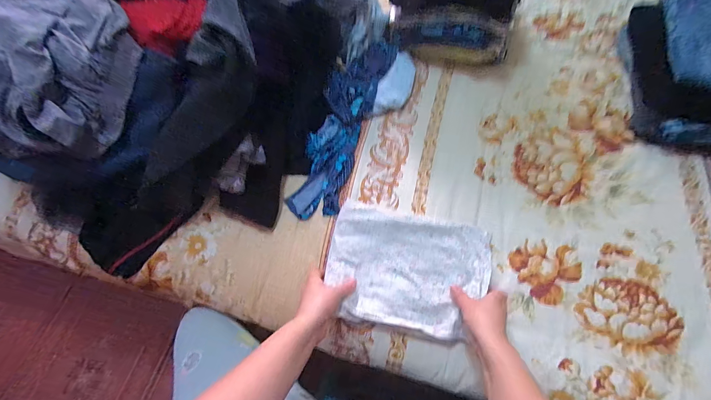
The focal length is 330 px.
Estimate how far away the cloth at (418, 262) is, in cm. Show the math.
Opposite edges: (326, 256), (488, 291)
Real size ≈ 27.0 cm
Apparent size = √((488 − 326)² + (291 − 256)²) = 166 px
Depth = focal length × real size / apparent size = 330 × 27.0 / 166 = 53.7 cm
